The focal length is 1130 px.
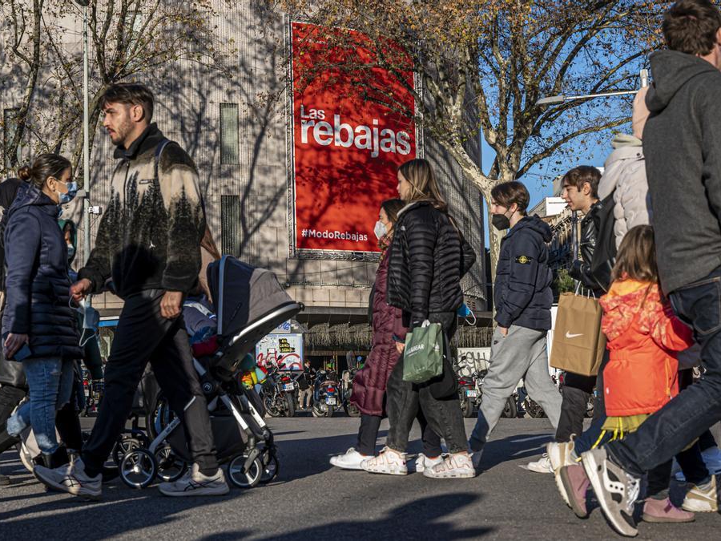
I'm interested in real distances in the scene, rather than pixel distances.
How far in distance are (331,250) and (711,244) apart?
34.5m

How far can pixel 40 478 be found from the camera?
572cm

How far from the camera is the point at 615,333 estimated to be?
5.03 meters

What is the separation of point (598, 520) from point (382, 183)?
33780 millimetres

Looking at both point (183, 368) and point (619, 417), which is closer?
point (619, 417)

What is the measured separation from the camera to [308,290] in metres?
39.2

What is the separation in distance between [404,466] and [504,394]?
0.92m

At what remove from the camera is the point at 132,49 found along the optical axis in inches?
1188

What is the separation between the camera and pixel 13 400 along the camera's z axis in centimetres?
665

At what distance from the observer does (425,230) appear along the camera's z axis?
6990mm

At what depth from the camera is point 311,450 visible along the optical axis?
9788mm

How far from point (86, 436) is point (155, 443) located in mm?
1703

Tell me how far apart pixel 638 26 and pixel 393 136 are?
15.4 metres

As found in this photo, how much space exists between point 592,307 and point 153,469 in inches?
107

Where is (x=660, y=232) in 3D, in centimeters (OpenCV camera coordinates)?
(122, -16, 457)

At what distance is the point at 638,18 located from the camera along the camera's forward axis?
80.8 feet

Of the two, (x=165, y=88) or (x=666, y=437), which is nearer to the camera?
(x=666, y=437)

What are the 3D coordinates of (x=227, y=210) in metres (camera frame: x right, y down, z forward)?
(-4.65, -2.09, 39.17)

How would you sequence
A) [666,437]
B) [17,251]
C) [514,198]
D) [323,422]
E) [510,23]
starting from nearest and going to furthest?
1. [666,437]
2. [17,251]
3. [514,198]
4. [323,422]
5. [510,23]

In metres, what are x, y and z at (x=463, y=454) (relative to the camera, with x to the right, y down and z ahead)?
(0.63, 1.13, 6.92)

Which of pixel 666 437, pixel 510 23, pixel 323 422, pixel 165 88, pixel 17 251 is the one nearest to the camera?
pixel 666 437

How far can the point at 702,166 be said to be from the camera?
14.5 feet
